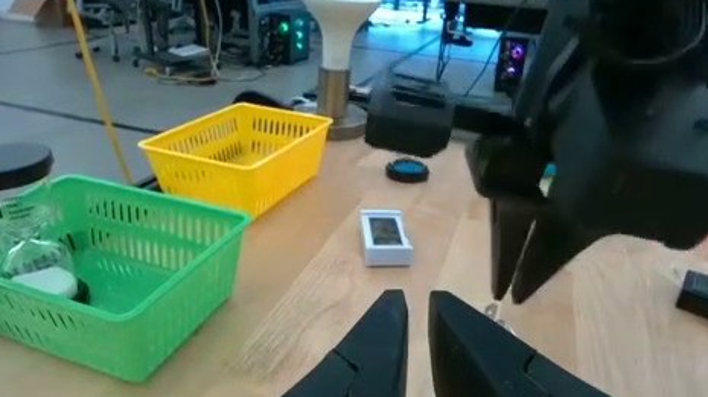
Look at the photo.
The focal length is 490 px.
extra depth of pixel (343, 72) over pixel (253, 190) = 21 centimeters
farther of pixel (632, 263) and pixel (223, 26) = pixel (223, 26)
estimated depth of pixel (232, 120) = 52 centimeters
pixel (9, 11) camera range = 540 centimeters
